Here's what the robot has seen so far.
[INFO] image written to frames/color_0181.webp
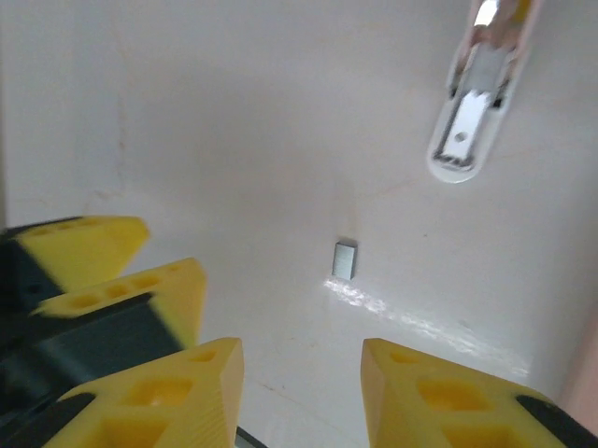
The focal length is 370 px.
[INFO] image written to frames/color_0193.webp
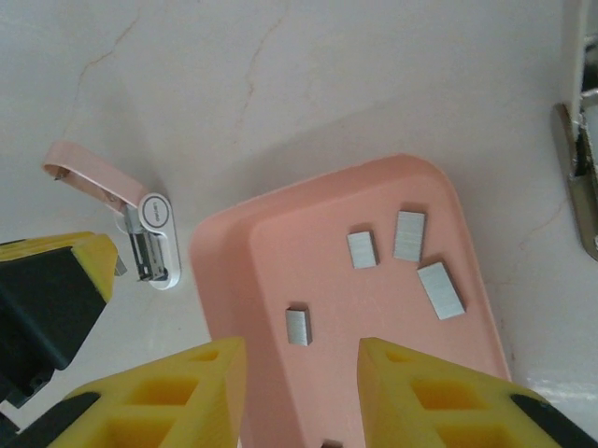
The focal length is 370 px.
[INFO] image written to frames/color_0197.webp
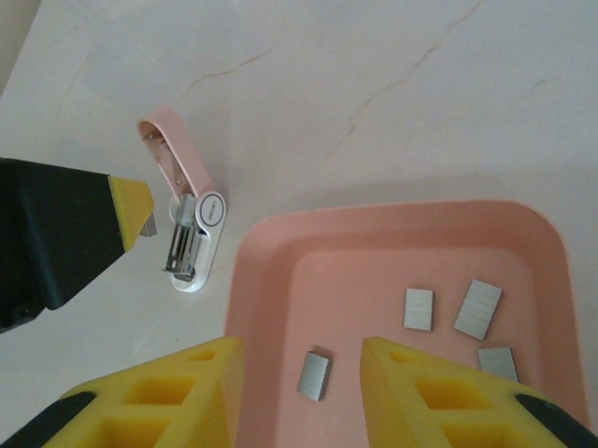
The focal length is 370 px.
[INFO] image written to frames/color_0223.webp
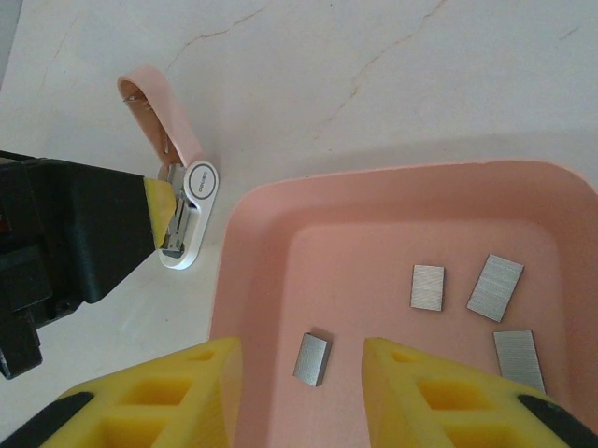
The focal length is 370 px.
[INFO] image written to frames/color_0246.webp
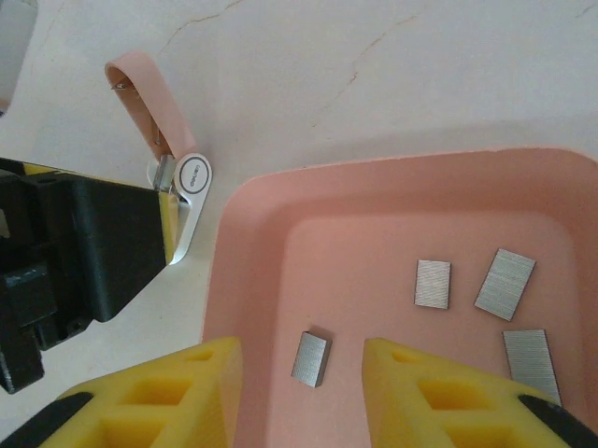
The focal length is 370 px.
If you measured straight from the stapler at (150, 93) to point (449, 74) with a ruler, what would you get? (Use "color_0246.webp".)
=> 14.2 cm
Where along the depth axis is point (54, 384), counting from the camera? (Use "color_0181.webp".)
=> 12.0 cm
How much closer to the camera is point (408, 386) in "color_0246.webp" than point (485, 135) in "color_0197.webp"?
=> 11.3 cm
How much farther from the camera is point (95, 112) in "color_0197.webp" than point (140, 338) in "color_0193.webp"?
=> 9.5 cm
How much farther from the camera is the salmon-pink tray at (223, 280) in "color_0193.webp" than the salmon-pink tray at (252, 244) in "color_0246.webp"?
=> 4.0 cm
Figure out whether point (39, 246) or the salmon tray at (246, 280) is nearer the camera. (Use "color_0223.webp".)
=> point (39, 246)
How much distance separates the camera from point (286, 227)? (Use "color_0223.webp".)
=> 18.1 cm
